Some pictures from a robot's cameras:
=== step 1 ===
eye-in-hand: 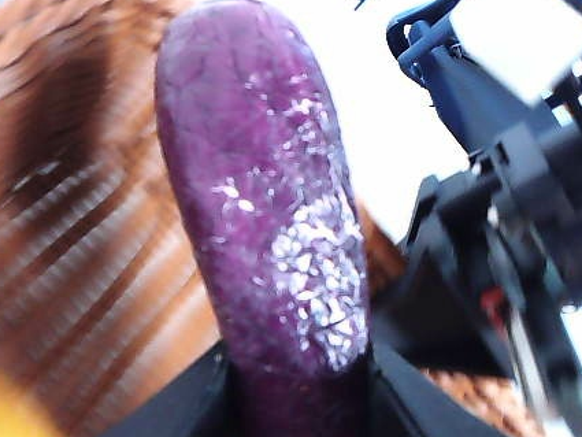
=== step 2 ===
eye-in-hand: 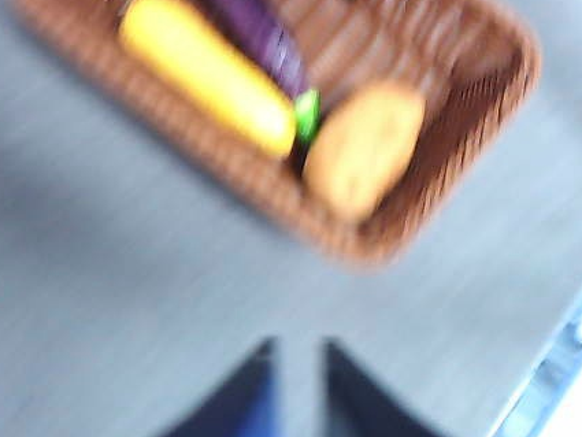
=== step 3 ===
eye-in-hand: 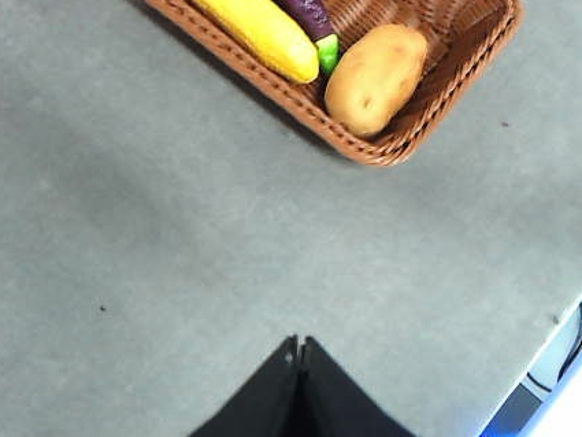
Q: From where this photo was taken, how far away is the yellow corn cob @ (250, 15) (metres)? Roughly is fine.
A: 0.46 m
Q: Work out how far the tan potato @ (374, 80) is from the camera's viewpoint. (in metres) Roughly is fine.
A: 0.46 m
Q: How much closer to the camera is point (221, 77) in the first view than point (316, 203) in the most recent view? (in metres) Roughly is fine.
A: 0.38 m
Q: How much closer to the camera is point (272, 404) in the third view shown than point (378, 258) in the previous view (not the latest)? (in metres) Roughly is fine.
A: 0.32 m
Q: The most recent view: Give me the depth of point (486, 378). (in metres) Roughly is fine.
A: 0.45 m
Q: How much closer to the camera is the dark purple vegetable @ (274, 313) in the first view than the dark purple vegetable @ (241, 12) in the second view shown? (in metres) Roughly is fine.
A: 0.37 m
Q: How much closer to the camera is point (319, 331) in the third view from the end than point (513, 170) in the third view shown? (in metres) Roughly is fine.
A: 0.40 m
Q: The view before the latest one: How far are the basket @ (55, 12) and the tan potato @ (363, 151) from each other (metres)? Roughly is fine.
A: 0.24 m
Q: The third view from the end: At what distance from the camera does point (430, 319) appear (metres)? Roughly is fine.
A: 0.22 m
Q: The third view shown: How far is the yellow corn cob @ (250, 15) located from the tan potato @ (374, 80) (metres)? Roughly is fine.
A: 0.10 m
